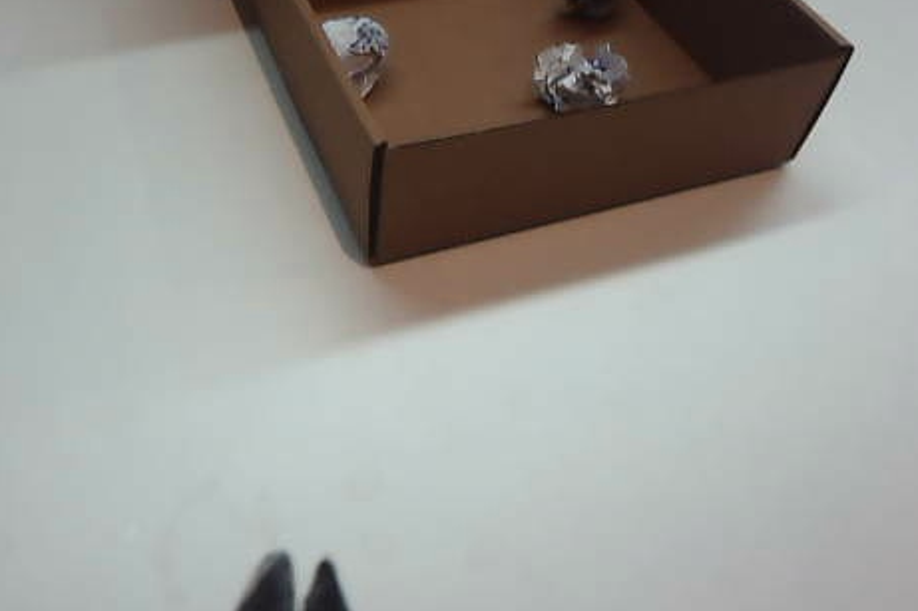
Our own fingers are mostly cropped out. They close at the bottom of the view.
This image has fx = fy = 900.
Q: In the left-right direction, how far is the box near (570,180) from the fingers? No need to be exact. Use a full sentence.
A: The lateral move that lines the hand up with the box near (570,180) is 8 centimetres to the right.
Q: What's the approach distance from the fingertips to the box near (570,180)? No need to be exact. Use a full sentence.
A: In the pointing direction, the distance still to close between the jaws and the box near (570,180) is 26 centimetres.
